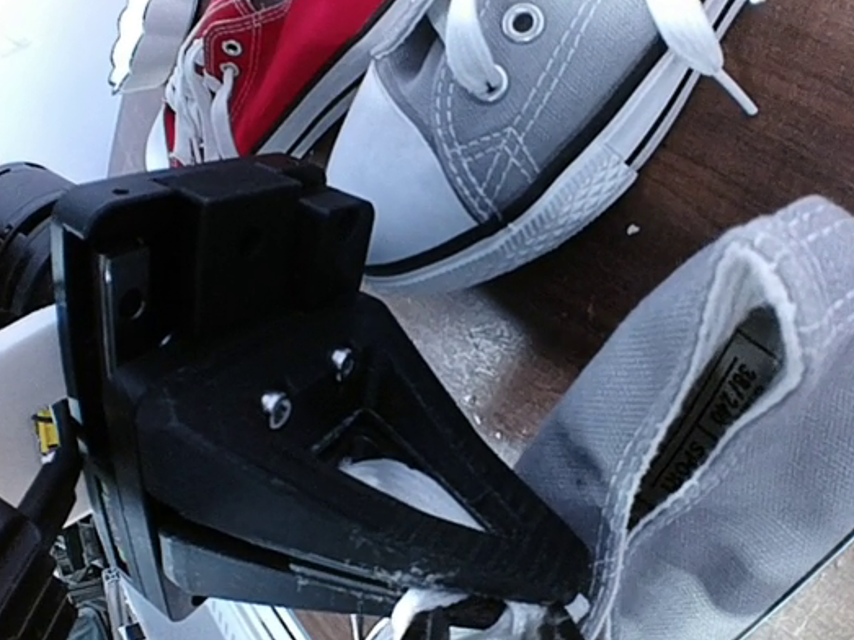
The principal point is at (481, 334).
Output the position of the grey sneaker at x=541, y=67 minus the position of the fingertips, along camera axes x right, y down, z forward, in mm.
(11, -112, 17)
